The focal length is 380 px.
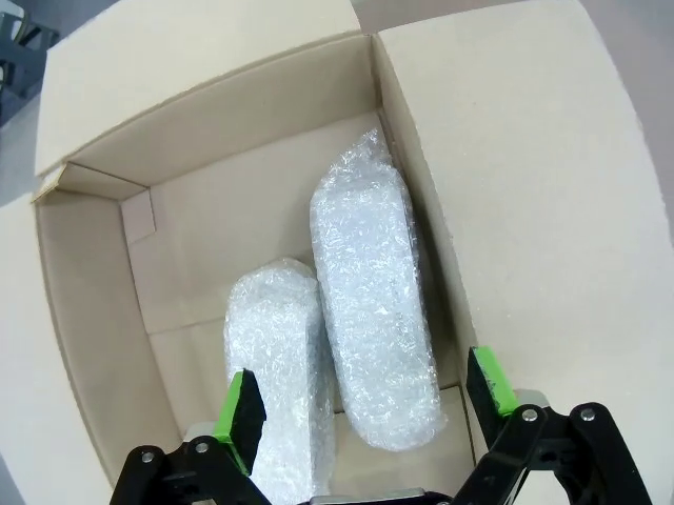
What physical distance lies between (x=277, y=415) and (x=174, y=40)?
23.3 cm

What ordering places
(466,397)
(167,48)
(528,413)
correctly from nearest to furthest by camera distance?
(528,413) → (167,48) → (466,397)

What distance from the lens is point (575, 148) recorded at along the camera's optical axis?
0.496ft

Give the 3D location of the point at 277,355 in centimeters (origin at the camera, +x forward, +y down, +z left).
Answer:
(20.9, 5.5, 3.3)

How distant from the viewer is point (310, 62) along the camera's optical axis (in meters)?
0.189

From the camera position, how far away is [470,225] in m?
0.164

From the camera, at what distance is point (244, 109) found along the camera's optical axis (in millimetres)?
224

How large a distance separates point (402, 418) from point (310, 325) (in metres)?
0.075

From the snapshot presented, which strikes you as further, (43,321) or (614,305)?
(43,321)

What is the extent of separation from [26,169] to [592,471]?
6.902 feet

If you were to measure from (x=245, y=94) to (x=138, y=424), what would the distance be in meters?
0.259

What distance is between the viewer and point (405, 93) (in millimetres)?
166

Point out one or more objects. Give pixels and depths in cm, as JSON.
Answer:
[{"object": "open brown cardboard box", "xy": [211, 127], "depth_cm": 23.4}]

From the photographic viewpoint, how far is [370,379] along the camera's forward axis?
0.199 m

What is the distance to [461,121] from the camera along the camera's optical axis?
0.162 m

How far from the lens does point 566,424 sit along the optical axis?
0.086m

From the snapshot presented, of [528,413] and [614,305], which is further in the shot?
[614,305]

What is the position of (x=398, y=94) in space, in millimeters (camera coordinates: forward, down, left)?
(175, -81, -31)
